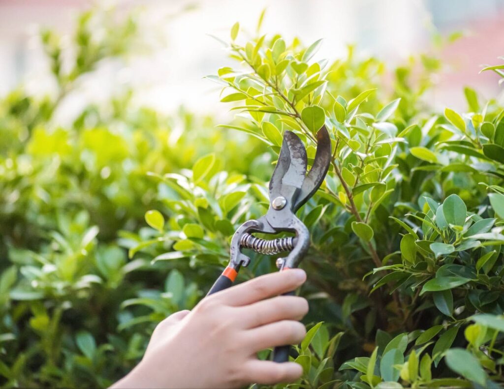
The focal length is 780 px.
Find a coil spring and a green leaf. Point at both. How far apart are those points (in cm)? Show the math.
Coil spring: at (267, 244), depth ~ 62.9 cm
Green leaf: at (443, 284), depth ~ 64.3 cm
Difference in the image plane ~ 14.9 cm
Depth difference = 64.3 - 62.9 = 1.4 cm
Straight-line distance = sqrt(difference in the image plane**2 + depth difference**2) = sqrt(14.9**2 + 1.4**2) = 15.0 cm
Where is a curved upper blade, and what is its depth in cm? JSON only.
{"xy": [316, 168], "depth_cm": 65.4}
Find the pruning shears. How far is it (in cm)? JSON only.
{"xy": [281, 214], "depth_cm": 65.1}
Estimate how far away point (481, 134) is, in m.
0.74
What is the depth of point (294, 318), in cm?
59.7
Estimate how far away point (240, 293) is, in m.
0.60
